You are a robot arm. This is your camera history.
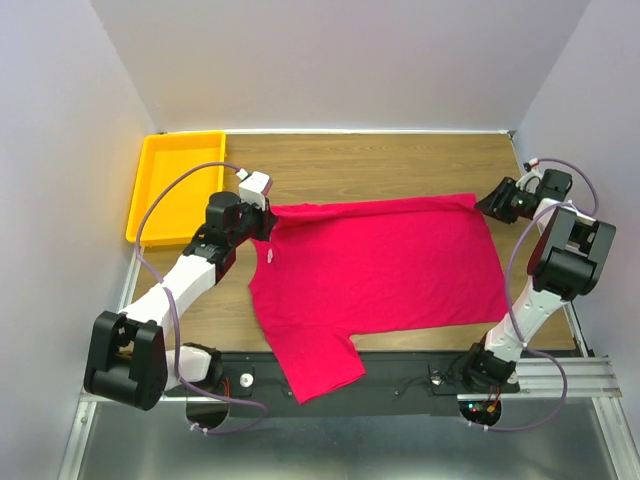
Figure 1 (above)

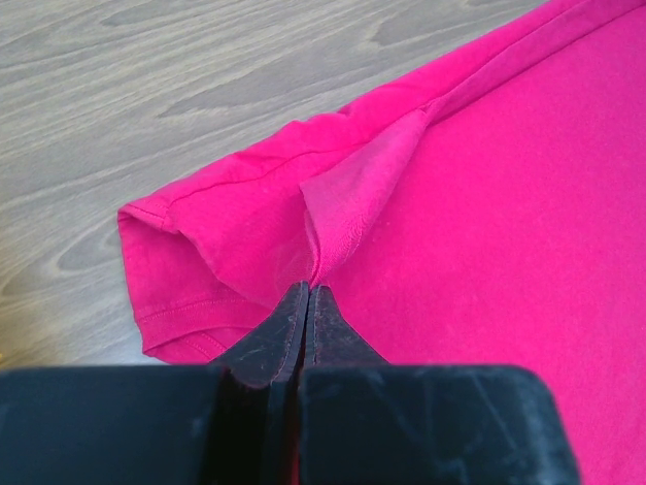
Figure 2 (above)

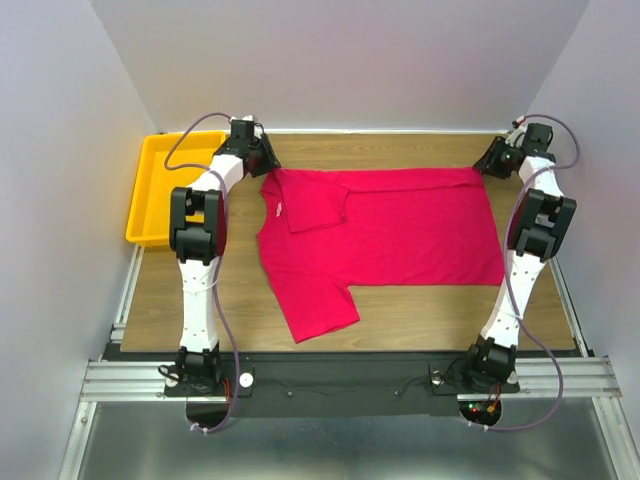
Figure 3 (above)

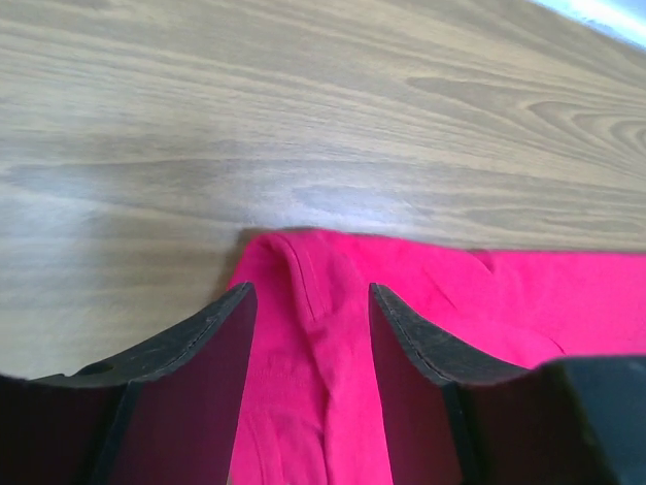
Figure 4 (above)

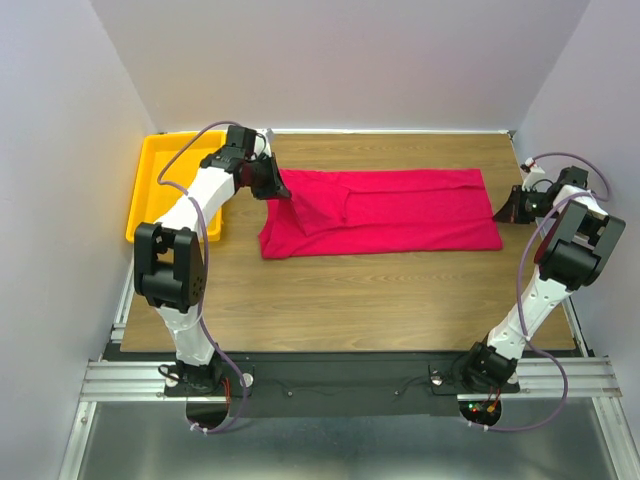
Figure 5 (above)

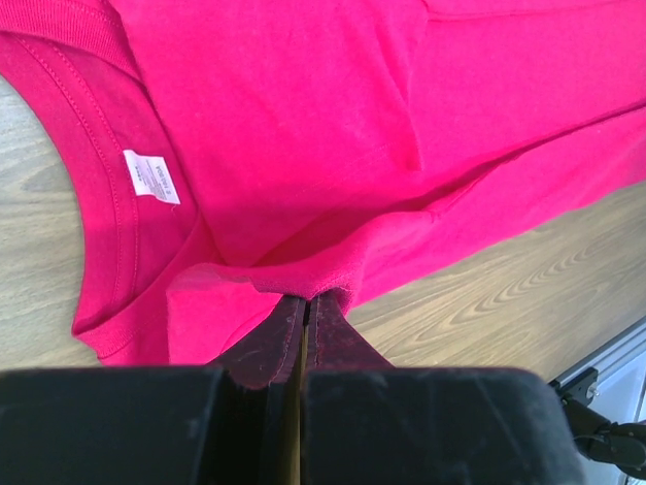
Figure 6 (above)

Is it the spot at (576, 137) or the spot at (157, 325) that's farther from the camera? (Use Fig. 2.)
the spot at (576, 137)
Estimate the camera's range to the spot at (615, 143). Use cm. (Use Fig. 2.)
35.2 cm
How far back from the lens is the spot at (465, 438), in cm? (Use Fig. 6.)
3.0 cm
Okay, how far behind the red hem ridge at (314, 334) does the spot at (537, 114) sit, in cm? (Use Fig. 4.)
7.0 cm
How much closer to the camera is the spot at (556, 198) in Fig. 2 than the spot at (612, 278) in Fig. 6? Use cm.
24.5 cm
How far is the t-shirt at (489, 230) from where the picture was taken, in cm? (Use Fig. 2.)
31.3 cm
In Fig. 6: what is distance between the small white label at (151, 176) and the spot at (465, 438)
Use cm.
22.6 cm
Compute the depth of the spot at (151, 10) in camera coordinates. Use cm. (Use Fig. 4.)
16.9 cm
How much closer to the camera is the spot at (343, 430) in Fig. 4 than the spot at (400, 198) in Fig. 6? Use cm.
9.7 cm
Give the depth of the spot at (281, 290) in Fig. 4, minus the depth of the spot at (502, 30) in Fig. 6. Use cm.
-12.4 cm
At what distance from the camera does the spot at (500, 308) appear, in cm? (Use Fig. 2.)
29.8 cm
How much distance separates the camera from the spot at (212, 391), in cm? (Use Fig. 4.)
9.6 cm
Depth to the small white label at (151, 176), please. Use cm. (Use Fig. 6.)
22.3 cm
